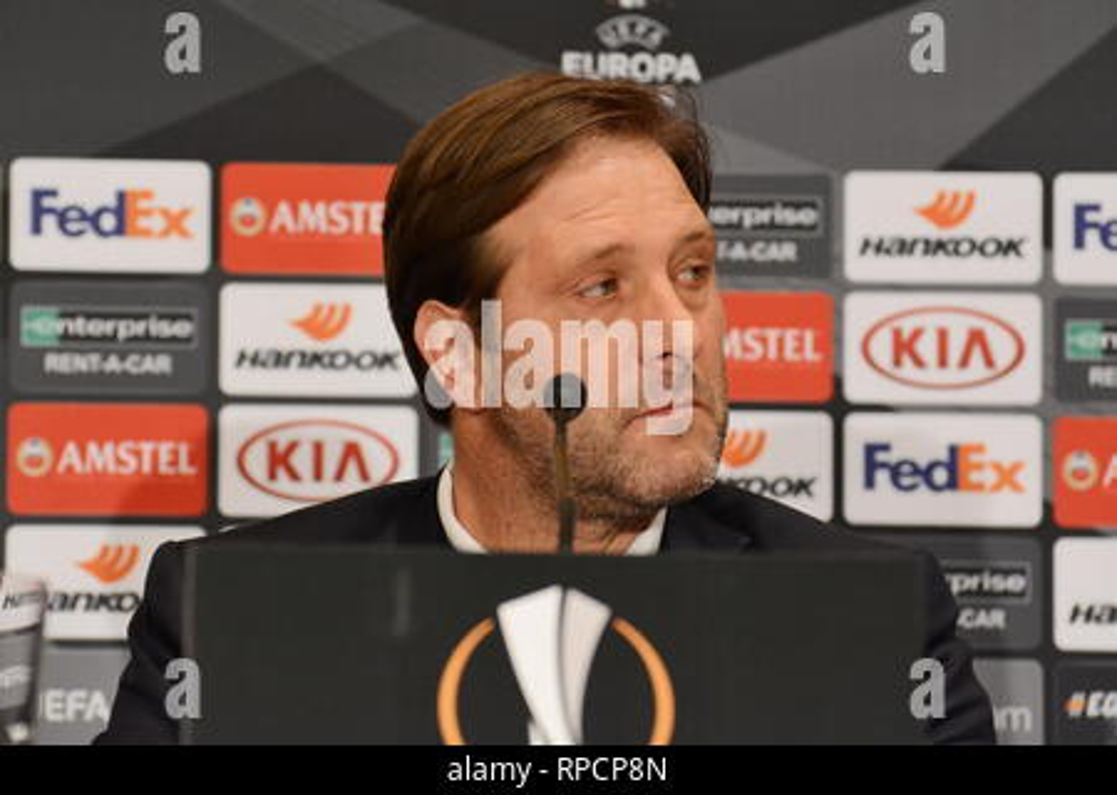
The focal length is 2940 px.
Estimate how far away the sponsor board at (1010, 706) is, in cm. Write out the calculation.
Edges: (1009, 658), (1009, 745)
Real span across the line of sight ≈ 13.2 cm
Span in the image = 745 - 658 = 87 px
Depth = focal length * real span / span in the image = 2940 * 13.2 / 87 = 446.1 cm
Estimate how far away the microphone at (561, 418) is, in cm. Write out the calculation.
Edges: (573, 374), (557, 550)
Real span across the line of sight ≈ 13.6 cm
Span in the image = sqrt((573 - 557)^2 + (550 - 374)^2) = 177 px
Depth = focal length * real span / span in the image = 2940 * 13.6 / 177 = 225.9 cm
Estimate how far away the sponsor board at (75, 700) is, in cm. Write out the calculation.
Edges: (82, 643), (81, 745)
Real span across the line of sight ≈ 15.4 cm
Span in the image = sqrt((82 - 81)^2 + (745 - 643)^2) = 102 px
Depth = focal length * real span / span in the image = 2940 * 15.4 / 102 = 443.9 cm
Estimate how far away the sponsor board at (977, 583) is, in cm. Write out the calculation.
Edges: (888, 539), (1034, 539)
Real span across the line of sight ≈ 22.0 cm
Span in the image = 1034 - 888 = 146 px
Depth = focal length * real span / span in the image = 2940 * 22.0 / 146 = 443.0 cm
